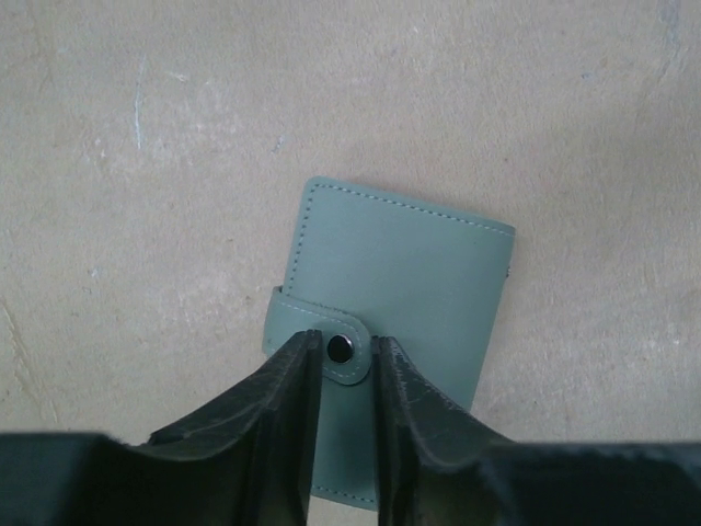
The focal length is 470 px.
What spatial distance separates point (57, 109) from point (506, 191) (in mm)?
180

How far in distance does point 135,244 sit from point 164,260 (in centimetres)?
1.4

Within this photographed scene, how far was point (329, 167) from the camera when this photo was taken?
0.18m

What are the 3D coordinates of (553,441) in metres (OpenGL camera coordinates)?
(0.079, -0.069, -0.180)

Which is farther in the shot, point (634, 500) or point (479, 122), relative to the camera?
point (479, 122)

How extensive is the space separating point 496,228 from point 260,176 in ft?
0.30

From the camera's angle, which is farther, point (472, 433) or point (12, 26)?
point (12, 26)

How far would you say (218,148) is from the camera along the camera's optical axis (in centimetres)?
18.6

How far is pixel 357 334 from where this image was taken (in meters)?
0.15

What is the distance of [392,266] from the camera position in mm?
152

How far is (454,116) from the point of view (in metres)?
0.18

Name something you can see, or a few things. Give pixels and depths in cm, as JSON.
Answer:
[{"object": "snap", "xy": [340, 349], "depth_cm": 14.9}, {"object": "card holder", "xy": [413, 273], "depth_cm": 15.2}]

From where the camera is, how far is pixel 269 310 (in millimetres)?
165

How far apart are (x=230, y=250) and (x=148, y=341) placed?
0.05 m

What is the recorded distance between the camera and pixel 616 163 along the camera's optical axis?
17.1cm

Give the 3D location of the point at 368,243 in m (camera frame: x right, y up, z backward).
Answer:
(0.006, 0.006, -0.153)

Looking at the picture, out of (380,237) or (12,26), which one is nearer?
(380,237)

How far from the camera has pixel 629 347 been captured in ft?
0.57
